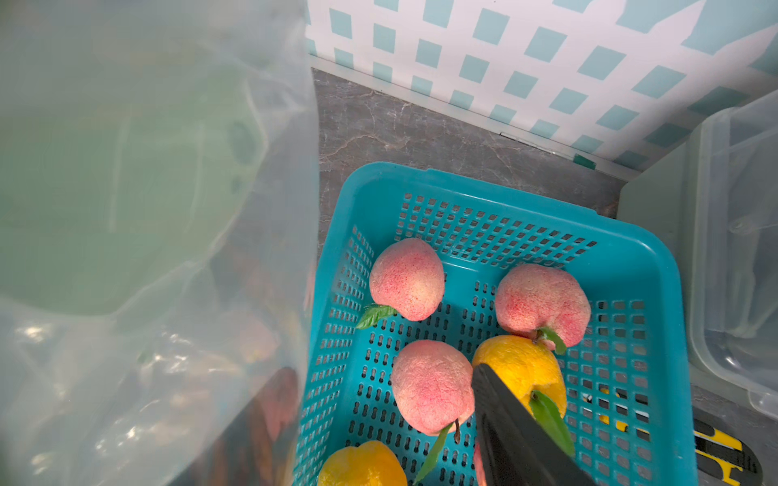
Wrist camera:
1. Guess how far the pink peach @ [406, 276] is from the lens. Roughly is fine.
around 0.24 meters
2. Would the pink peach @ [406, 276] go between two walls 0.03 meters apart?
no
